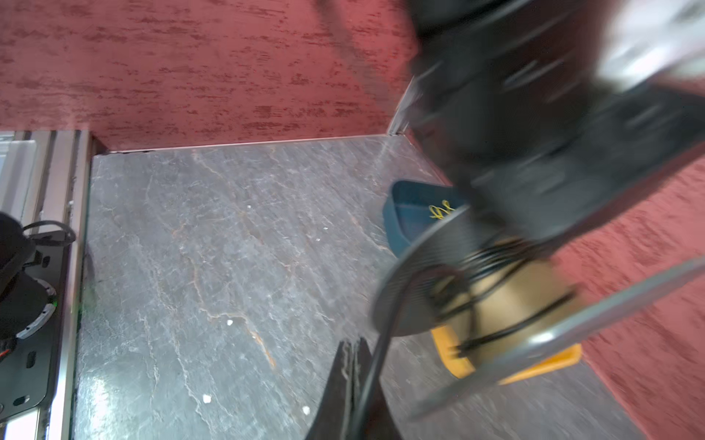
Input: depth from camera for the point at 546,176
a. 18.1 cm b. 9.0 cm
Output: b
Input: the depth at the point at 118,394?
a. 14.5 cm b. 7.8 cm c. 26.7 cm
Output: c
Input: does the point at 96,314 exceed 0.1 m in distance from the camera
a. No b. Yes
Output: b
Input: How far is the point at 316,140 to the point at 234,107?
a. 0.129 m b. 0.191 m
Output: b
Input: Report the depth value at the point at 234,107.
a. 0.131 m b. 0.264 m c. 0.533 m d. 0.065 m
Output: c
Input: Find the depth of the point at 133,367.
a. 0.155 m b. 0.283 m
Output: b
